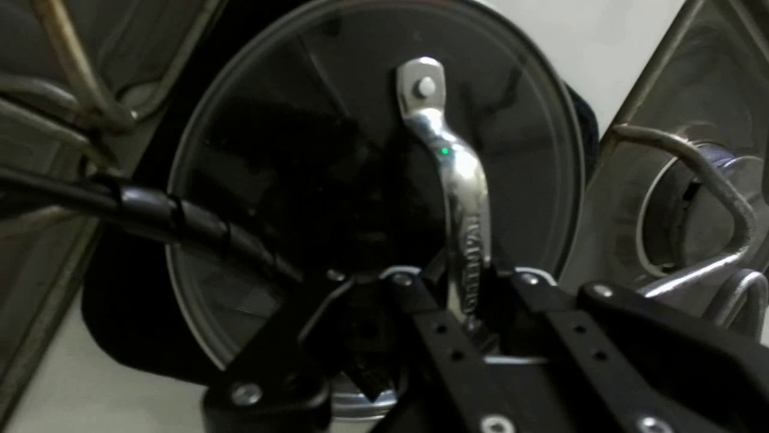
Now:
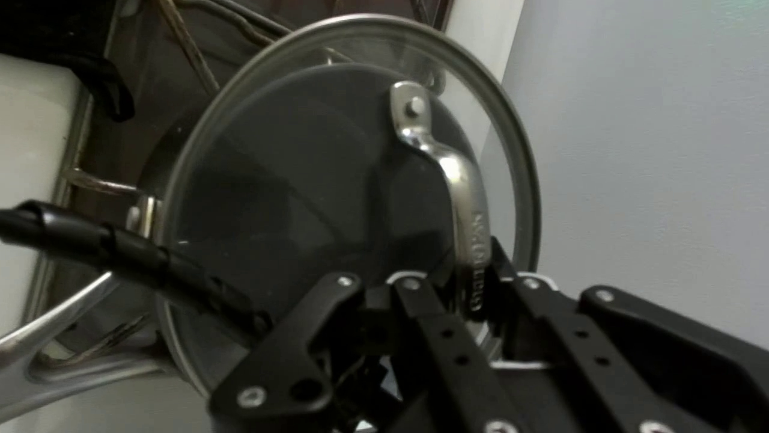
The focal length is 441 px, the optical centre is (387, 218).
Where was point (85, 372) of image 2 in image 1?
out of view
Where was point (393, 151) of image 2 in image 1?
moved
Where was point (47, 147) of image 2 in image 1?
out of view
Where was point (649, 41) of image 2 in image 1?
out of view
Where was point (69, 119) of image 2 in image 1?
out of view
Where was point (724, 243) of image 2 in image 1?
out of view
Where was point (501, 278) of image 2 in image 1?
on the gripper
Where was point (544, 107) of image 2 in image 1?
out of view
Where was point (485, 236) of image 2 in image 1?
moved
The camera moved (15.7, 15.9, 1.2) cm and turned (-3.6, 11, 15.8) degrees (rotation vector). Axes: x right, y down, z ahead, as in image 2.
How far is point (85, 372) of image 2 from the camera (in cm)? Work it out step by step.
In image 1: out of view, so can't triangulate
Estimated depth ≈ 14.0 cm
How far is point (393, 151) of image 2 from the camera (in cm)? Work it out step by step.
In image 1: it moved, so can't triangulate
Estimated depth ≈ 16.0 cm
